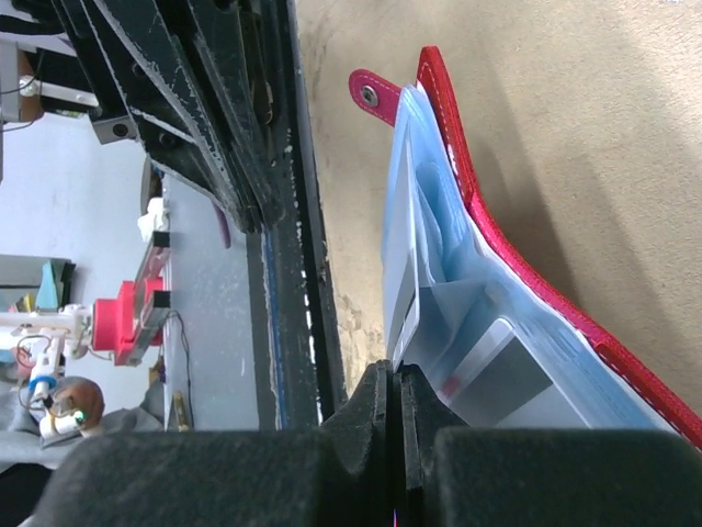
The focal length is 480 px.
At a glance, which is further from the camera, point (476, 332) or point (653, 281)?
point (653, 281)

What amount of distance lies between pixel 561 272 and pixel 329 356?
19.9 centimetres

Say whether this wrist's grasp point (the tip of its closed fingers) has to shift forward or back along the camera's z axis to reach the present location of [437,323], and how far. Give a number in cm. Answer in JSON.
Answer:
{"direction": "back", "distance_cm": 3.5}

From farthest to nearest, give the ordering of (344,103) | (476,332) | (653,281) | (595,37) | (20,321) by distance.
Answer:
(20,321) → (344,103) → (595,37) → (653,281) → (476,332)

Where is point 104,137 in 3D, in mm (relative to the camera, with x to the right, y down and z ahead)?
(-108, -55, 222)

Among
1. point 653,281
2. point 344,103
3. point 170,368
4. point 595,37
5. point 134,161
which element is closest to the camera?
point 653,281

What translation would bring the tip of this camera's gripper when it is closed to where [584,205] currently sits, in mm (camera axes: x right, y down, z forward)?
(65, -48, 8)

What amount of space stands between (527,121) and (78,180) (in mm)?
3139

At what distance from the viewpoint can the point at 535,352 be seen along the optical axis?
3.85 inches

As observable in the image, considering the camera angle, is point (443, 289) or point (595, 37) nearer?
point (443, 289)

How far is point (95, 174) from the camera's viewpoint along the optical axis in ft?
9.49

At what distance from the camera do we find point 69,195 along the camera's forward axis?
2811mm

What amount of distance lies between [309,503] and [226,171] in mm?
154

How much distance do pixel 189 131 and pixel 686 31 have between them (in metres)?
0.17

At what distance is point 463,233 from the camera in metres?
0.11

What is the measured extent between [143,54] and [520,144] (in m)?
0.14

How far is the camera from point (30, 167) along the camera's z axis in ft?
9.18

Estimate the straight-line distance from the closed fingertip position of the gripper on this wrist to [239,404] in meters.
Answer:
0.35

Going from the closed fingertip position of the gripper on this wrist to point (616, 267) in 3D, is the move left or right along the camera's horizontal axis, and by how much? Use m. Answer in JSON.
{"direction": "right", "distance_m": 0.071}

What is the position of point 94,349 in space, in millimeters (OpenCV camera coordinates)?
(-532, 181, 1052)

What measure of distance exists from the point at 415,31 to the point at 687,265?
18.8cm

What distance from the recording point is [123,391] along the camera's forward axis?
2552 mm

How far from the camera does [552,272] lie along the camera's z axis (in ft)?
0.54

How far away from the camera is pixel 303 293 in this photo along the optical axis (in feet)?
1.17

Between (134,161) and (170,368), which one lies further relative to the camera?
(134,161)

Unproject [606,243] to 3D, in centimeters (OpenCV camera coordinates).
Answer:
(8.3, -0.7, 14.7)

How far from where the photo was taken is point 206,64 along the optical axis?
17.8 cm
